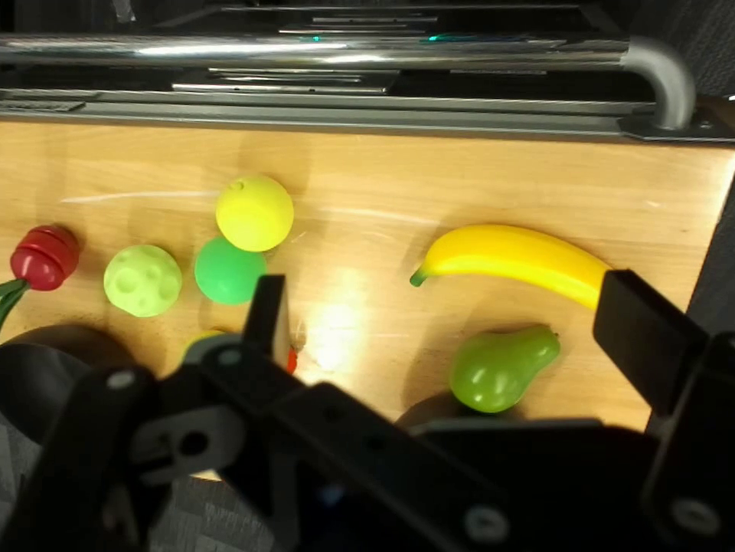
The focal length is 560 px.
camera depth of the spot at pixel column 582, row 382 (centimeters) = 50.7
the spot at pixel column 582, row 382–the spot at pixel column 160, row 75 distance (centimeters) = 46.9
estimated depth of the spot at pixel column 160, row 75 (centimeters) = 50.5
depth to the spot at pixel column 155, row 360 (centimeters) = 61.7
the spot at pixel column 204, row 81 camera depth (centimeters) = 49.4
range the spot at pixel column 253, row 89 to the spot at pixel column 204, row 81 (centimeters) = 5.0
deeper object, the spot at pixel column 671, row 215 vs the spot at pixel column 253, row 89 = spot at pixel column 253, row 89
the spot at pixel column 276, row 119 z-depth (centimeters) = 45.0
